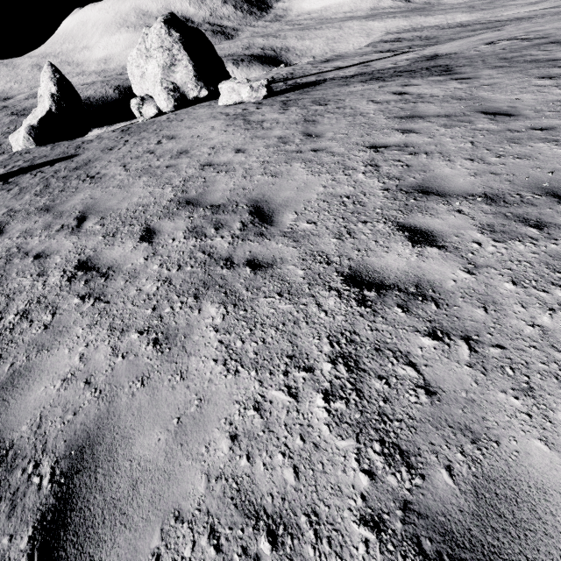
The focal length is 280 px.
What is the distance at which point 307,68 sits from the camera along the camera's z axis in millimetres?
39031

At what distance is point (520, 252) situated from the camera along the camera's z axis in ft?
9.61

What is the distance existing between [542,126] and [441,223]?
3879mm

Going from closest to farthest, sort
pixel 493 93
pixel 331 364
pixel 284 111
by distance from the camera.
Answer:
pixel 331 364 < pixel 493 93 < pixel 284 111

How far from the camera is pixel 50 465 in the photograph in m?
2.16

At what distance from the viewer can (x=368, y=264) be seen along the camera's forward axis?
10.5ft

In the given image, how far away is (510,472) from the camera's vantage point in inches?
65.2

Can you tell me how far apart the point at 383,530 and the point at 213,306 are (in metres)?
2.33

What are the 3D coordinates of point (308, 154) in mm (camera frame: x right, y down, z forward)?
(618, -2817, 6281)

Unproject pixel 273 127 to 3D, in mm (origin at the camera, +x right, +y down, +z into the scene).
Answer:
(-237, -4874, 8938)

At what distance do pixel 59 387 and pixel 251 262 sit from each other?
2.35 m

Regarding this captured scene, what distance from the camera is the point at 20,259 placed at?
4914 mm

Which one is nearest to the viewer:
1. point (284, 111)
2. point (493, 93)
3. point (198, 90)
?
point (493, 93)

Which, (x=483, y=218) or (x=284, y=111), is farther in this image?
(x=284, y=111)

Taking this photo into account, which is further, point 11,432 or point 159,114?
point 159,114

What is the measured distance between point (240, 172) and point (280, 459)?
225 inches

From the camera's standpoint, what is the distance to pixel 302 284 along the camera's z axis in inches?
124

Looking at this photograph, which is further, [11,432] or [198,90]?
[198,90]

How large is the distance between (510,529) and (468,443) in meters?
0.41

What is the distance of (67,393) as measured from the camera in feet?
8.61

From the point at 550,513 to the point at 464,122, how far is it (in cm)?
696

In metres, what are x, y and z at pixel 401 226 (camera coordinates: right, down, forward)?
(1.55, -0.69, 3.61)

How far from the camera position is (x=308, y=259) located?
347 centimetres
